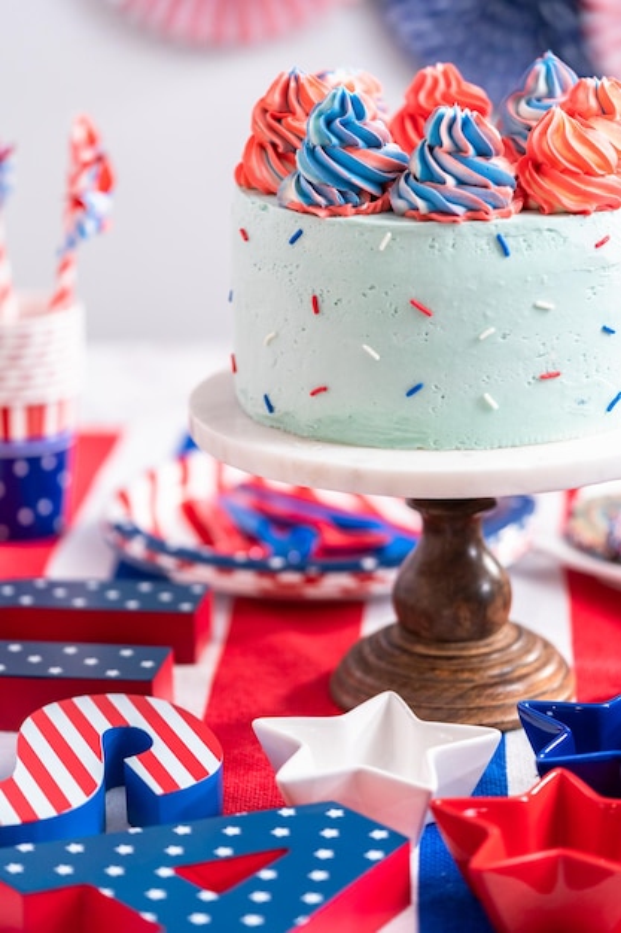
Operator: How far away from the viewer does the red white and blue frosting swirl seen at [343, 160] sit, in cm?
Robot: 90.6 cm
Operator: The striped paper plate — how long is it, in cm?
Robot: 21.9 cm
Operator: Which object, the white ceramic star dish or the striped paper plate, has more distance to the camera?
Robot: The striped paper plate
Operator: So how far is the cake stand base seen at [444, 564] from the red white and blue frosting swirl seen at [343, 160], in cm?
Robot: 19.3 cm
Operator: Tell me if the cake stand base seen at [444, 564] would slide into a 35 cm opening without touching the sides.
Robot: Yes
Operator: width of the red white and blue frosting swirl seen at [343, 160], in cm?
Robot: 5.0 cm
